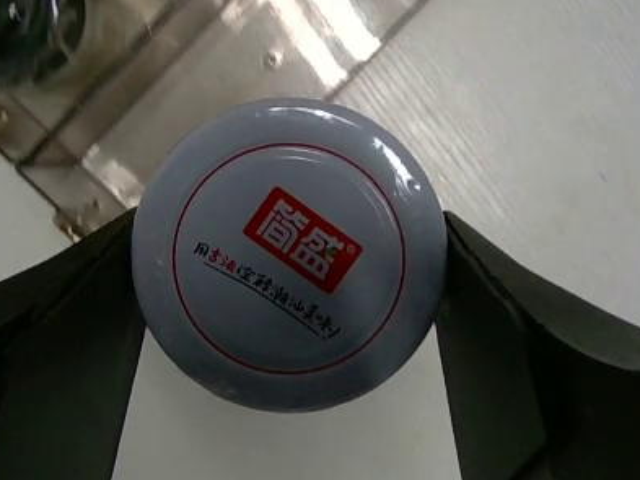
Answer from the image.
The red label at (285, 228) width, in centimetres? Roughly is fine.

Looks like 1 centimetre.

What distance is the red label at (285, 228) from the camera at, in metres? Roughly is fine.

About 0.12 metres.

